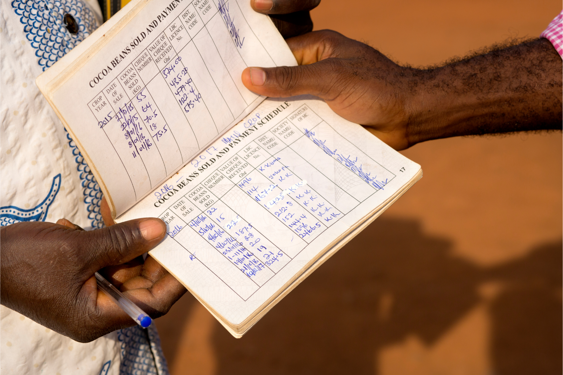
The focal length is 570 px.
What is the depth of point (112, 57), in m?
0.407
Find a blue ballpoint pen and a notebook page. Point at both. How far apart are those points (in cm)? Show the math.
Blue ballpoint pen: pixel (123, 302), depth ≈ 42.4 cm
Notebook page: pixel (268, 202), depth ≈ 45.6 cm
Difference in the image plane ≈ 13.0 cm
Depth difference = 45.6 - 42.4 = 3.2 cm
Straight-line distance = √(difference in the image plane² + depth difference²) = √(13.0² + 3.2²) = 13.4 cm
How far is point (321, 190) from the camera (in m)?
0.466
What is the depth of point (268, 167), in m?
0.473
